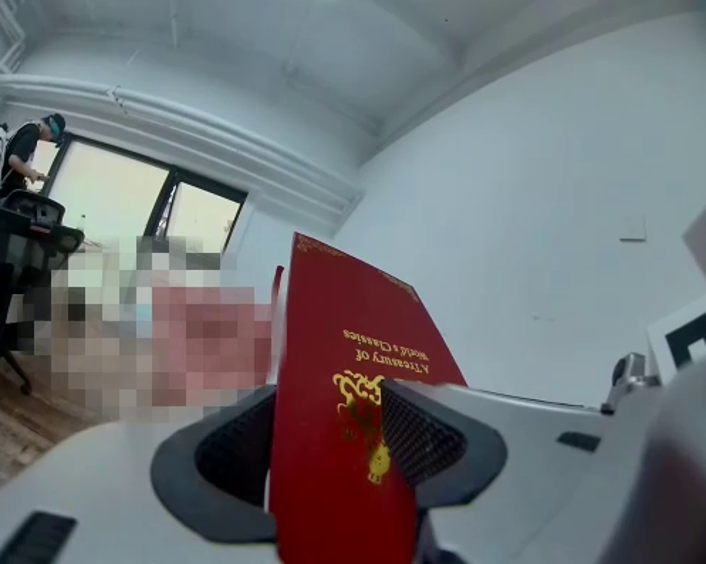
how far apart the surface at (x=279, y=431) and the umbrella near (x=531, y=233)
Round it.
not in the image
